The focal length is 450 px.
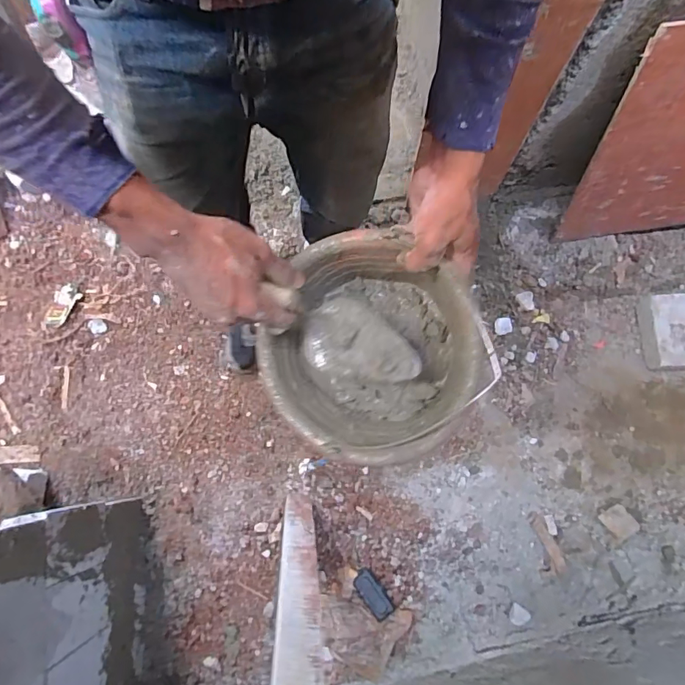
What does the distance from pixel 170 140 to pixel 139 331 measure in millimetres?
752

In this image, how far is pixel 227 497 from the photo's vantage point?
3.518ft

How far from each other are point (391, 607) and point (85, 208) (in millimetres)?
987

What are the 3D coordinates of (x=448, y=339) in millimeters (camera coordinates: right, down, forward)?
(134, -4, 559)

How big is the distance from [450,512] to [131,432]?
0.793m

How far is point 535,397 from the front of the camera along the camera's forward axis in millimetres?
1156

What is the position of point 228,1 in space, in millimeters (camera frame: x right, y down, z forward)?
(-107, -324, 429)

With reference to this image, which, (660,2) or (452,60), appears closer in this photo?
(452,60)

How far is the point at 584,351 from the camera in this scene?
3.844 feet

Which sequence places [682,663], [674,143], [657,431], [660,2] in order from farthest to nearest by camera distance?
[657,431], [674,143], [682,663], [660,2]

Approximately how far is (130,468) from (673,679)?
1.168 metres

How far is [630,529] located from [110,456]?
4.075 feet

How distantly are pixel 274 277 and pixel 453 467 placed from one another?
0.844m

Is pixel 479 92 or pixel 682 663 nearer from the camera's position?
pixel 479 92

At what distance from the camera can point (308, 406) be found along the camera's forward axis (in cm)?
53.3

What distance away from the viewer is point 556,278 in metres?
1.206

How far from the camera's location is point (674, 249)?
1220mm

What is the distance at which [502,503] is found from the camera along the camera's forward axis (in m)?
1.079

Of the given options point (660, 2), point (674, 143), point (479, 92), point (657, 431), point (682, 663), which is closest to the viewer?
point (479, 92)

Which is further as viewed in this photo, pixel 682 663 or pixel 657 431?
pixel 657 431

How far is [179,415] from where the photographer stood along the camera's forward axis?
44.30 inches

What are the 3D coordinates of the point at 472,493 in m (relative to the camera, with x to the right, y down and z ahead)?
(0.318, 0.366, 1.087)

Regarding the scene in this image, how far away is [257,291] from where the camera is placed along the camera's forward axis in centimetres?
40.8
